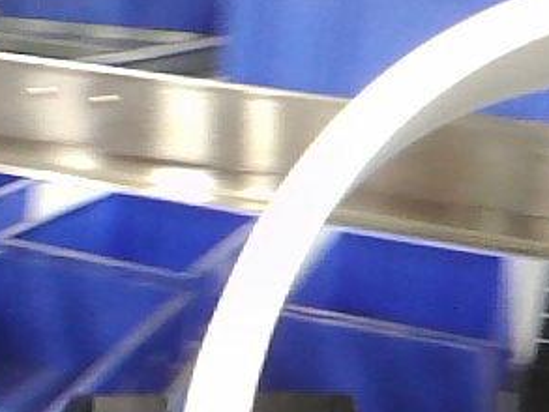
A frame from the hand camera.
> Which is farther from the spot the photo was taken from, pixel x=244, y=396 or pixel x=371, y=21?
Pixel x=371, y=21 is further.
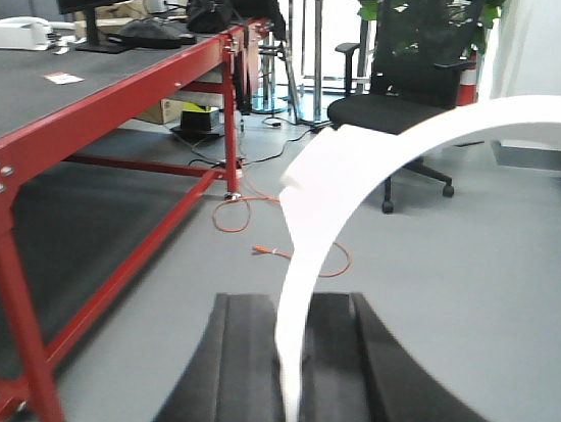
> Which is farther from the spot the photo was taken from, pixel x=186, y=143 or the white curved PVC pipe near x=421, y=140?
Pixel x=186, y=143 is further.
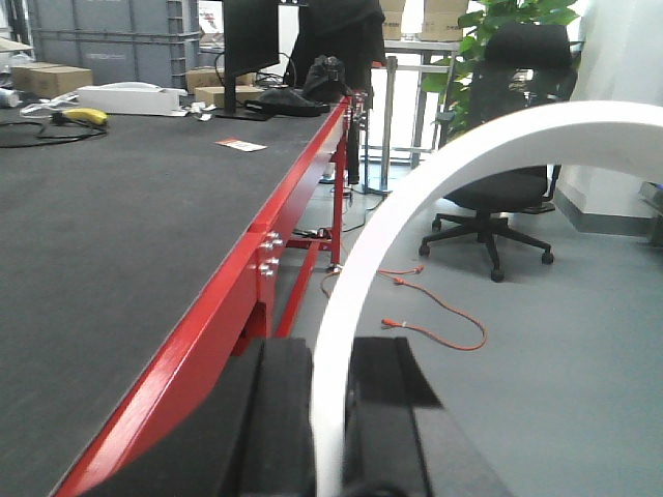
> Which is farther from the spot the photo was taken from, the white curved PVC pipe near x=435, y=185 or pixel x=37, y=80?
Pixel x=37, y=80 is further.
